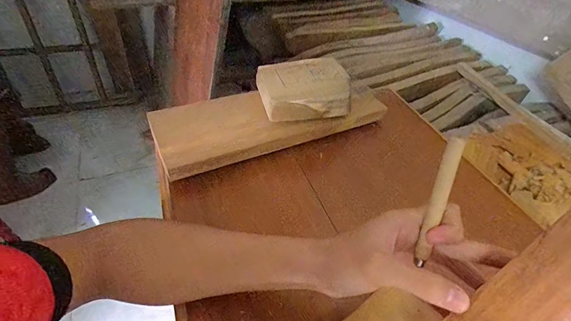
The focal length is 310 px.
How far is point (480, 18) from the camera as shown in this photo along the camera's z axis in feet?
3.307

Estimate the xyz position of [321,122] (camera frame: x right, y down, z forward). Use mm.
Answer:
(59, -62, 506)

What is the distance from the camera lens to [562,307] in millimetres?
168

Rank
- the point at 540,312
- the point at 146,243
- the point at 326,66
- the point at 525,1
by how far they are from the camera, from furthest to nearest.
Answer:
1. the point at 525,1
2. the point at 326,66
3. the point at 146,243
4. the point at 540,312

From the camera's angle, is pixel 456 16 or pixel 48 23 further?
pixel 456 16

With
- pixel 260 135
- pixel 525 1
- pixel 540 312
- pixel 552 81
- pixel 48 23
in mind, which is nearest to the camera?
pixel 540 312

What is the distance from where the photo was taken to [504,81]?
97.0 centimetres

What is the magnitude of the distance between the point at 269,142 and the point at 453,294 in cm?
32.9

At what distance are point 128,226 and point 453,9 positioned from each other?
47.51 inches

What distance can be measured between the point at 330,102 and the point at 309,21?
82.1cm

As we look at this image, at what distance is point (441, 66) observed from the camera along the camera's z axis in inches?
38.28

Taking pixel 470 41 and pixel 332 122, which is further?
pixel 470 41

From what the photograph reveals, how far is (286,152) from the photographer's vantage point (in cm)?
50.2

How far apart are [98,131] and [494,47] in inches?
45.36

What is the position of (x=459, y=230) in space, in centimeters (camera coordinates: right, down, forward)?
(13.0, 5.2, 23.4)

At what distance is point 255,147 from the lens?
18.74 inches

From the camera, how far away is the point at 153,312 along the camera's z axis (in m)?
0.951

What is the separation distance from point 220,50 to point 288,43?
52.7 centimetres

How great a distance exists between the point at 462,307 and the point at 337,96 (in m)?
0.347

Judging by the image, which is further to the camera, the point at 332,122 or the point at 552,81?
the point at 552,81

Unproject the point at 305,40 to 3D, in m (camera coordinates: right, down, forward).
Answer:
(0.065, -0.399, 1.033)

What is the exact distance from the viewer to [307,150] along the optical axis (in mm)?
511

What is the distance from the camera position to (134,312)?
0.942 meters
